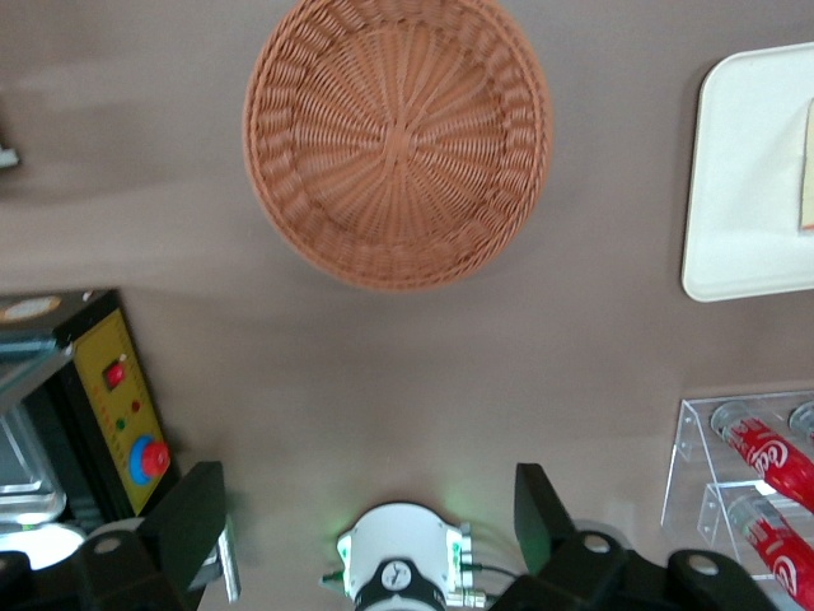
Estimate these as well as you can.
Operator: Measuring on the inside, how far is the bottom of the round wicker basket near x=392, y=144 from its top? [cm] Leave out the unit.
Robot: 4.5
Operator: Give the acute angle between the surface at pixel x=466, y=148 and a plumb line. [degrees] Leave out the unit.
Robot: 89
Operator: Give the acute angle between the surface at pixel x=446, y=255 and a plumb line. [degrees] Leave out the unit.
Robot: 38
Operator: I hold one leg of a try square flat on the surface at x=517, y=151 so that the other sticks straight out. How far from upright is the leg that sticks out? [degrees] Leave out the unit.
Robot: 56
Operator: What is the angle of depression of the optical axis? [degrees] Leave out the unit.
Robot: 67
